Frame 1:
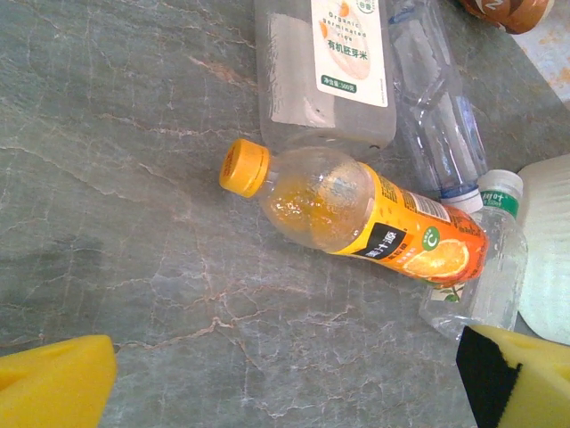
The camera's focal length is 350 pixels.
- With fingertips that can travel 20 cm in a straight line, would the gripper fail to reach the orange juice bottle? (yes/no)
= No.
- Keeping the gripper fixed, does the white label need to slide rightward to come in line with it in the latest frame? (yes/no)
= No.
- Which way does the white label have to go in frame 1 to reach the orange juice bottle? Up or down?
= down
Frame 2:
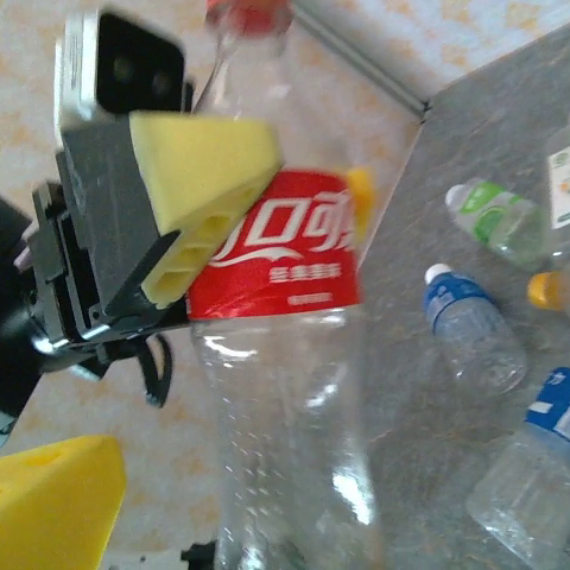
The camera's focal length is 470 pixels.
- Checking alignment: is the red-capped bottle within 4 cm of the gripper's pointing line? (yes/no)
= Yes.
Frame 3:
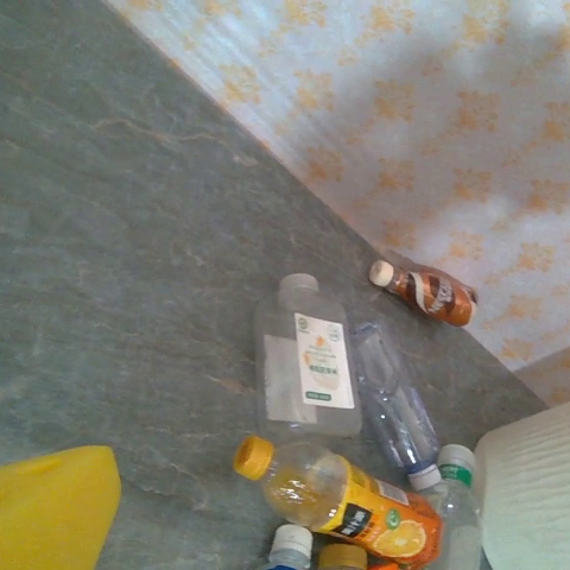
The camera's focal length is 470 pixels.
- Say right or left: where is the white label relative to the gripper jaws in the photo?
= left
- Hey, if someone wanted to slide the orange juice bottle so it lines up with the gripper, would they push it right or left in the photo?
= right
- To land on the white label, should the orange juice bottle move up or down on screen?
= up
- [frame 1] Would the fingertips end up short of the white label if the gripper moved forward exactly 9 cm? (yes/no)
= Yes.
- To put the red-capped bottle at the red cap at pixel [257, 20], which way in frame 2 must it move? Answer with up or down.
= up
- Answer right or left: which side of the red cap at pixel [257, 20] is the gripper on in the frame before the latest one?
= right
